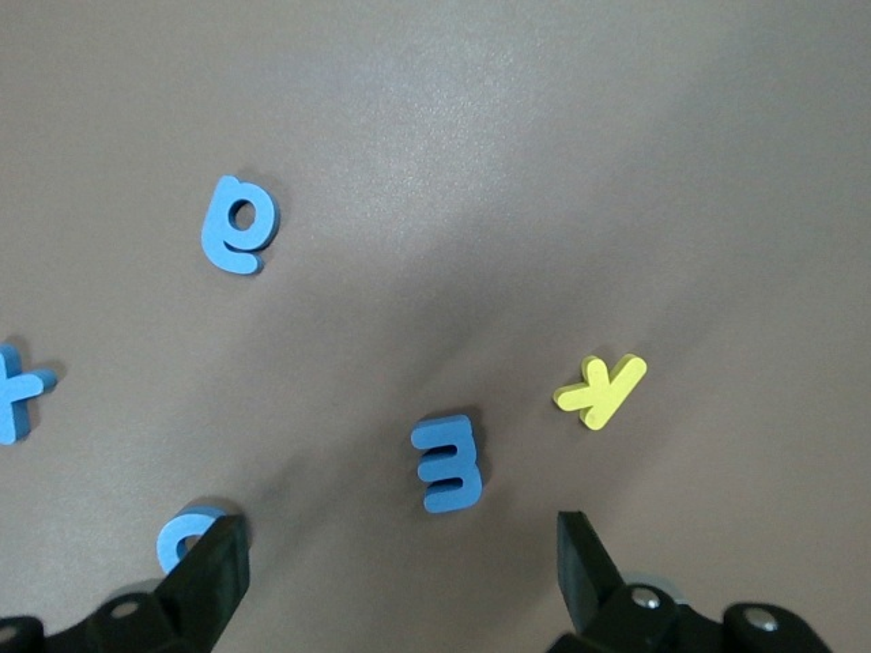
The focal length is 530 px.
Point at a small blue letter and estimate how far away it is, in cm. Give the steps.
Position in the image: (227, 245)
Edges: (224, 270), (254, 185)
Span in pixels = √((254 − 224)² + (270 − 185)²) = 90 px
Physical span ≈ 3.2 cm
Distance = focal length × physical span / span in pixels = 530 × 3.2 / 90 = 18.8 cm
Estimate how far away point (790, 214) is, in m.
0.201
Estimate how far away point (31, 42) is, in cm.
18.1
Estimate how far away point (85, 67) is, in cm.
18.3
